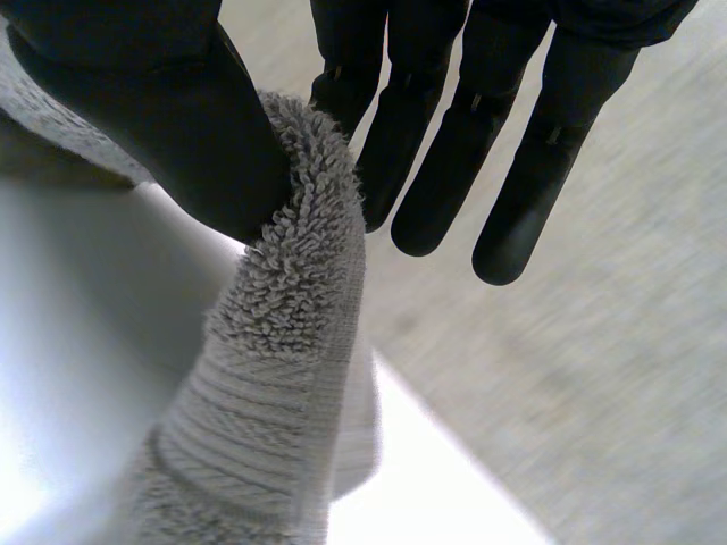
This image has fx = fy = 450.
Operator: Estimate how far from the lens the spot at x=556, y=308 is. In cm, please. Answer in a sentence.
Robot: Looking through the camera, the spot at x=556, y=308 is about 56.3 cm away.
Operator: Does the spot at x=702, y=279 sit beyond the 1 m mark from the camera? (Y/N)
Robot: N
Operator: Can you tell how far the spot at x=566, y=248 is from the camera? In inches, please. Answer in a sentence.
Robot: The estimated depth of the spot at x=566, y=248 from the camera is 21.9 in.
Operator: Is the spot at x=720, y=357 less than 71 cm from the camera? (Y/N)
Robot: Y
